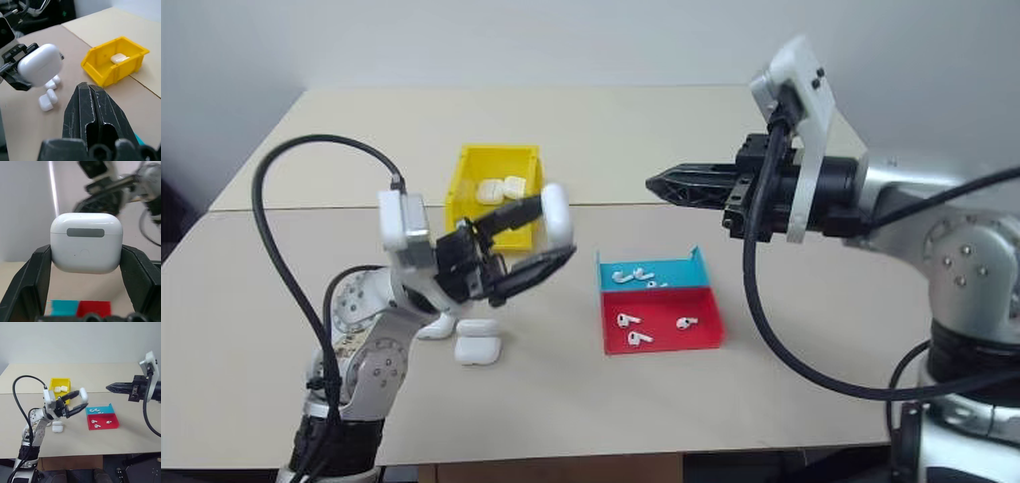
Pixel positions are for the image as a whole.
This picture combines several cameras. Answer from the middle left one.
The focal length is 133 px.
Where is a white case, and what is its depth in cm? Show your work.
Pixel: (86, 243)
Opposite edges: (50, 241), (122, 244)
Span in the image = √((122 − 50)² + (244 − 241)²) = 72 px
True span ≈ 4.9 cm
Distance from the camera = focal length × true span / span in the image = 133 × 4.9 / 72 = 9.1 cm
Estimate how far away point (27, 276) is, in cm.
6.4
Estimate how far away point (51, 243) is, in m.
0.095
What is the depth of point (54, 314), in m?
0.304
